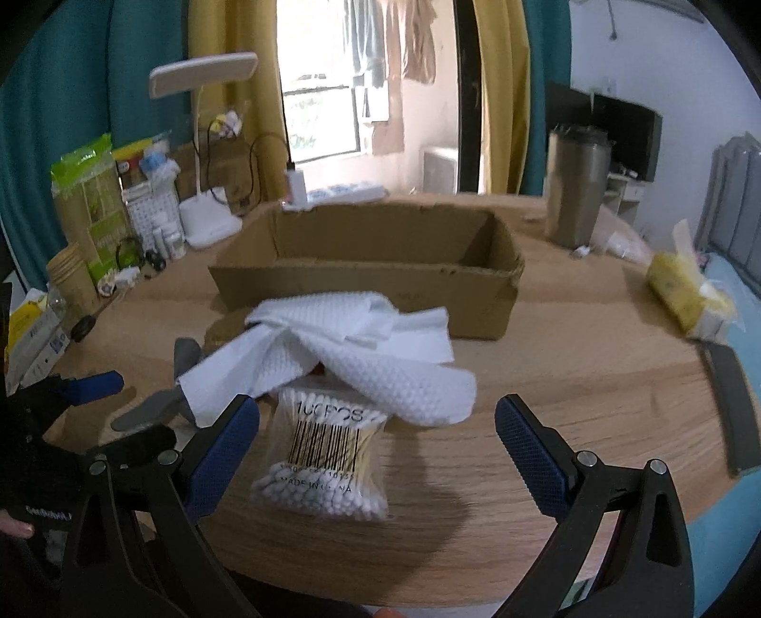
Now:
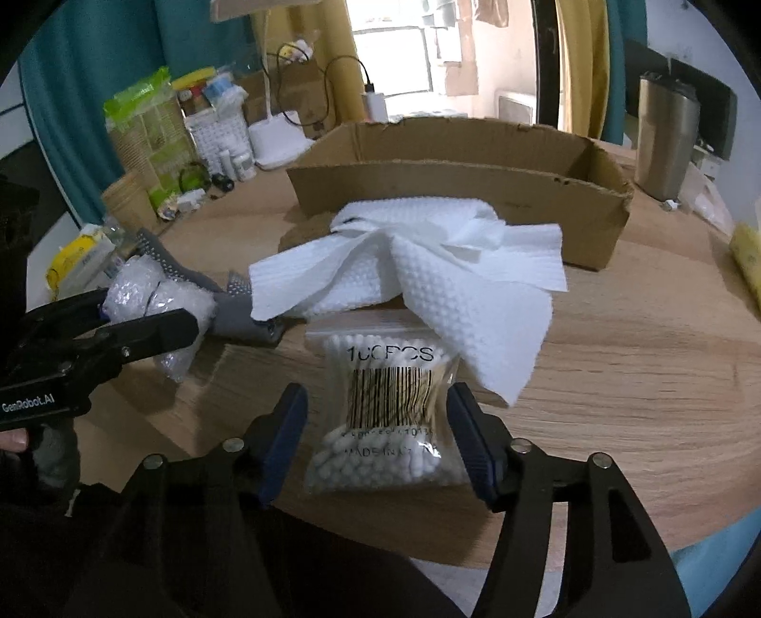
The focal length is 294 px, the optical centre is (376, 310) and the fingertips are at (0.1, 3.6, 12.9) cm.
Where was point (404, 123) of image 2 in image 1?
[316, 211]
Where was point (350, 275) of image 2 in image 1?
[271, 362]
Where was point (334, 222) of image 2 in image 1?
[249, 321]
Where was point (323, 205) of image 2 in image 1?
[242, 301]
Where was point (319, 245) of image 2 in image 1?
[237, 346]
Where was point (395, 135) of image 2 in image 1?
[308, 224]
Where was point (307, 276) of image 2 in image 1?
[232, 376]
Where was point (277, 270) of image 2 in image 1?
[203, 378]
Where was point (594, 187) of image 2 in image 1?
[479, 271]
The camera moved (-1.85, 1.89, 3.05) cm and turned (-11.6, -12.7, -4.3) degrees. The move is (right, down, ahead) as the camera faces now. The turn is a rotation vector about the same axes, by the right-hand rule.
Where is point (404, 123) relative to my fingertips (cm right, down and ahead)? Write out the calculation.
Match in image 1: (316, 211)
Lens distortion: too large to triangulate
Depth by eye: about 25.7 cm
Right of the camera: about 2.9 cm
Down from the camera: about -19.3 cm
Offset = (right, down, depth) - fingertips = (2.9, -19.3, 25.7) - (0.1, 3.6, 12.9) = (2.8, -22.9, 12.8) cm
Between the fingers? no
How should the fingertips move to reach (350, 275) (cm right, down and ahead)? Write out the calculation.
Match in image 1: (271, 362)
Lens distortion: too large to triangulate
Depth by eye: about 15.0 cm
Right of the camera = (x - centre x) * depth / focal length = (350 - 376) * 15.0 / 294 = -1.3 cm
Down from the camera = (y - centre y) * depth / focal length = (275 - 310) * 15.0 / 294 = -1.8 cm
Offset = (right, down, depth) - fingertips = (-1.3, -1.8, 15.0) - (0.1, 3.6, 12.9) = (-1.4, -5.4, 2.1) cm
Between the fingers? no
